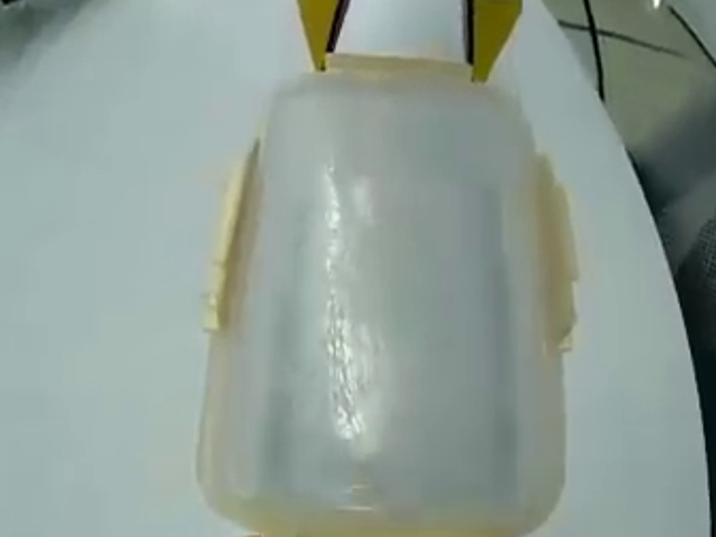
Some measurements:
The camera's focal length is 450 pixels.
Input: What's the depth to the surface at (341, 177)?
[1] 0.401 m [2] 0.279 m [3] 0.134 m [4] 0.194 m
Output: [4] 0.194 m
Input: Need depth of the surface at (653, 387) from the camera.
[1] 1.017 m [2] 0.336 m [3] 0.193 m [4] 0.585 m
Output: [3] 0.193 m
Input: Judging from the image, how far is the surface at (653, 387) from the surface at (143, 389)?
[1] 0.164 m [2] 0.429 m [3] 0.265 m
Output: [3] 0.265 m
Input: Which one's nearer, the surface at (143, 389) or the surface at (498, 71)?
[1] the surface at (498, 71) [2] the surface at (143, 389)
Output: [2] the surface at (143, 389)
Input: Can you tell me whether the surface at (43, 315) or the surface at (674, 24) is closer to the camera?
[1] the surface at (43, 315) [2] the surface at (674, 24)
Output: [1] the surface at (43, 315)
Input: How far does the camera sit from the surface at (332, 243)?
[1] 0.077 m [2] 0.287 m [3] 0.185 m [4] 0.119 m
Output: [3] 0.185 m
Input: How long would a straight line from the surface at (498, 71) to the surface at (674, 24) be?
[1] 2.893 m [2] 4.890 m
Output: [1] 2.893 m
